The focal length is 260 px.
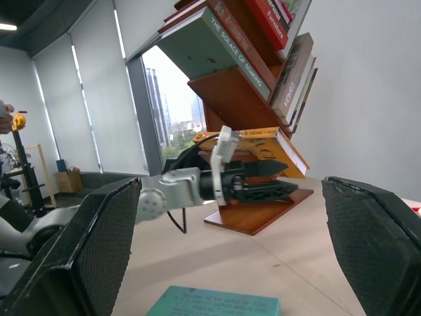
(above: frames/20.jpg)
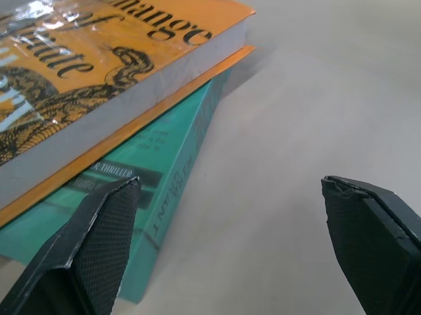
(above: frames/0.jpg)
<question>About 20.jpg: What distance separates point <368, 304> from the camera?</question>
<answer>7.2 cm or so.</answer>
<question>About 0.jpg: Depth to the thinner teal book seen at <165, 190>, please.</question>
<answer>Somewhere near 13.6 cm.</answer>
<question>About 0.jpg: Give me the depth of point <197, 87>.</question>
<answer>Maybe 17.7 cm.</answer>
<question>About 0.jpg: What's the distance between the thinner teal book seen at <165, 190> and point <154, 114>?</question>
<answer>I'd say 5.2 cm.</answer>
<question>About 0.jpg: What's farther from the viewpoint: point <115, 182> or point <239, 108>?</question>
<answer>It would be point <239, 108>.</answer>
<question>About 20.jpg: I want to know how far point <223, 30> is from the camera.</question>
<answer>It's 44.7 cm away.</answer>
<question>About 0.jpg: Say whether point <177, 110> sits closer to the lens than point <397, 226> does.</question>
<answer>nope</answer>
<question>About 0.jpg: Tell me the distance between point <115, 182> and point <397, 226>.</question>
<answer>Somewhere around 8.2 cm.</answer>
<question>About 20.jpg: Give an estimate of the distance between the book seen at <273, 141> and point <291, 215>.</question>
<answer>~22.1 cm</answer>
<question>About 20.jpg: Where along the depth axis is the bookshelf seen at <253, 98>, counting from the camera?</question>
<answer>Approximately 53.0 cm.</answer>
